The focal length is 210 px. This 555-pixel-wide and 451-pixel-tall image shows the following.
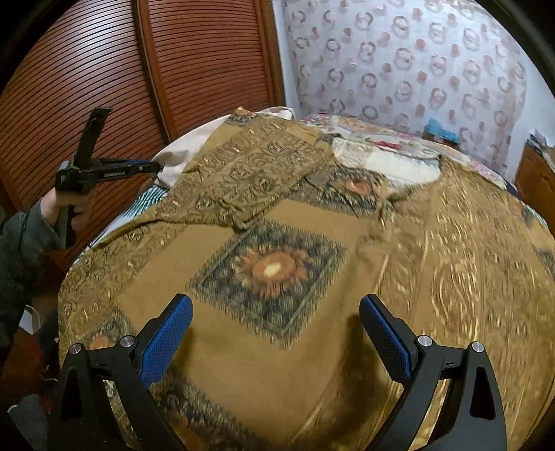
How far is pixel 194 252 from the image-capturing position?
205 millimetres

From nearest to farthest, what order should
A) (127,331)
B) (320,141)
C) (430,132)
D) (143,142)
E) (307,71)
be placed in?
(127,331)
(320,141)
(143,142)
(430,132)
(307,71)

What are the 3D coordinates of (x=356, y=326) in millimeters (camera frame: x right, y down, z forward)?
(55, 61, 132)

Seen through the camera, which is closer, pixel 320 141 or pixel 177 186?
pixel 177 186

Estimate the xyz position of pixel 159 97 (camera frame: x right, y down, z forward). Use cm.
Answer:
(-43.6, -52.9, 61.1)

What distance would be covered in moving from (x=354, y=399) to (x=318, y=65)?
2250 millimetres

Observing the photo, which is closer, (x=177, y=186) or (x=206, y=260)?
(x=206, y=260)

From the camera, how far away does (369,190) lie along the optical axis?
231mm

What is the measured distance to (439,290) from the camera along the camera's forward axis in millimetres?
138

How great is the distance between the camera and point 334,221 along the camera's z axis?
210 mm

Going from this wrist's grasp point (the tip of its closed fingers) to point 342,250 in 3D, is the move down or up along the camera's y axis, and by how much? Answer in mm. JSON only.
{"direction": "up", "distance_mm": 25}

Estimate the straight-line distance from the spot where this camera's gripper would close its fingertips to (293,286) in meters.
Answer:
0.041

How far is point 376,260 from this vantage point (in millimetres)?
166

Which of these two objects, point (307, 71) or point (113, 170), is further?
point (307, 71)

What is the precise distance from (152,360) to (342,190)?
0.237 m

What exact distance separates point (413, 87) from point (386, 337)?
201.5 cm

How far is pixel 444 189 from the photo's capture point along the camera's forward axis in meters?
0.227

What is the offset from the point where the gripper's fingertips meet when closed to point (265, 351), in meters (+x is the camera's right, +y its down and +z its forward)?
(-0.008, 0.041, 0.005)

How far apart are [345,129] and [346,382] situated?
4.213 ft

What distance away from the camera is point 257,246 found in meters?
0.200

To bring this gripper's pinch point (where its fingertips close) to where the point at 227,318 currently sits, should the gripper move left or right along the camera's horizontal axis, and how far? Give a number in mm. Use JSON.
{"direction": "left", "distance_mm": 38}

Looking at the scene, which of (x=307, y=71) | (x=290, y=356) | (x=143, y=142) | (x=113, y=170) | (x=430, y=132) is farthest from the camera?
(x=307, y=71)

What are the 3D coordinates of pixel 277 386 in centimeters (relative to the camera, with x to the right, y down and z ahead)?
(0.2, 9.5, 11.5)

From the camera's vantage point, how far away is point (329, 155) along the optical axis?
0.295 metres

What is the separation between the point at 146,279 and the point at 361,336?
19.8cm

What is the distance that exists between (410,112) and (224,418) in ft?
6.880

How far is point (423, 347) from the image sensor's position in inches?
2.53
